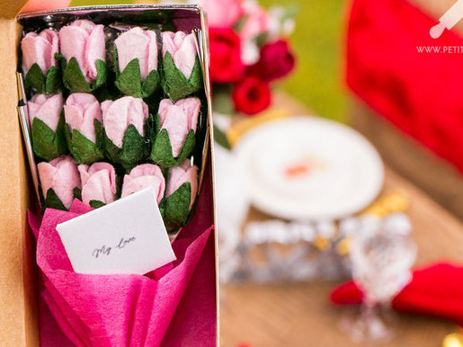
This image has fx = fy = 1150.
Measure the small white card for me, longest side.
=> 12 millimeters
